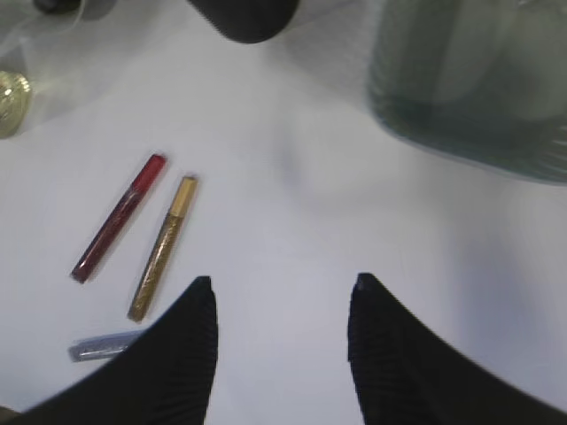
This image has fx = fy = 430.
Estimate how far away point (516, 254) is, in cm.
31.6
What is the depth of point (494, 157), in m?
0.302
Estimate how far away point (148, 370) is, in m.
0.074
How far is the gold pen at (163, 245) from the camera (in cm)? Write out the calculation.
Real size ≈ 13.2 cm
Edge pixels: (134, 319), (192, 176)
Apparent size = √((192 - 134)² + (319 - 176)²) = 154 px
Depth = focal length · real size / apparent size = 430 · 13.2 / 154 = 36.9 cm
